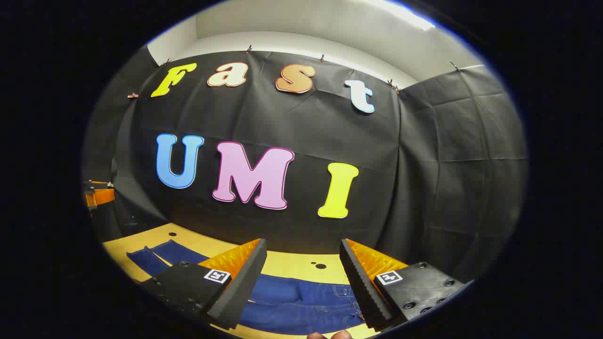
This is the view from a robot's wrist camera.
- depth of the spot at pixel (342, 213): 69 cm
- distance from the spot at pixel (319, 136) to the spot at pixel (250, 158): 33 cm
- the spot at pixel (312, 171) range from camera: 66 cm
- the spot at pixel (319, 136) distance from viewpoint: 65 cm
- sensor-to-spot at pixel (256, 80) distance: 59 cm
